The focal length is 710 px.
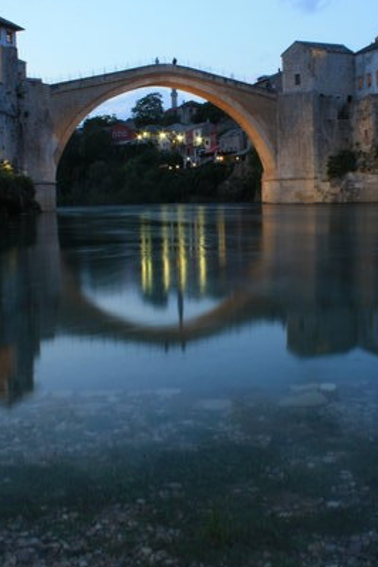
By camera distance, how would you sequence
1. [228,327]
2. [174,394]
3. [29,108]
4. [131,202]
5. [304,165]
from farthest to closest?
[131,202]
[304,165]
[29,108]
[228,327]
[174,394]

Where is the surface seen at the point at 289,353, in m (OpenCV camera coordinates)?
(0.65, 0.45, 4.64)

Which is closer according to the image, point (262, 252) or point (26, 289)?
point (26, 289)

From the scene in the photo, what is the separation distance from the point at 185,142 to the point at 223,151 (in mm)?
9211

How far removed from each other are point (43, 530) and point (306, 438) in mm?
1223

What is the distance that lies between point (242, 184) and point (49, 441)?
5703cm

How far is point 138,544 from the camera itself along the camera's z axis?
212 cm

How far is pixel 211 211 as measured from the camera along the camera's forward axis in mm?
35637

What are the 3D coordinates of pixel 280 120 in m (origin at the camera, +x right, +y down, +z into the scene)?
(5.69, -10.15, 44.18)

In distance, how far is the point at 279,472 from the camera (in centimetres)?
264

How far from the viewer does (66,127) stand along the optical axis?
125 feet

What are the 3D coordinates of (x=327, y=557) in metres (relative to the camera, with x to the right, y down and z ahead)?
(0.39, 0.78, 2.03)

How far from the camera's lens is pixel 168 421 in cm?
327

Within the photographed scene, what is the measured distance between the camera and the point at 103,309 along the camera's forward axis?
259 inches

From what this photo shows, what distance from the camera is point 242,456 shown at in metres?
2.80

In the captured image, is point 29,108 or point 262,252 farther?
point 29,108

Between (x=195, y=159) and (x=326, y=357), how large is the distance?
71135 millimetres

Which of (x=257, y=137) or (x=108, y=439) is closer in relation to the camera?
(x=108, y=439)

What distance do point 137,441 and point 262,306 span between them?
3582 millimetres

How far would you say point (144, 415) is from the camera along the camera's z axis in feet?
11.0

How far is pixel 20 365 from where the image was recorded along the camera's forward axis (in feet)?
14.5

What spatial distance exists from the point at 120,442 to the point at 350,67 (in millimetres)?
44068

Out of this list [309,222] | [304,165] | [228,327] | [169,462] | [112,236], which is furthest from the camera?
[304,165]
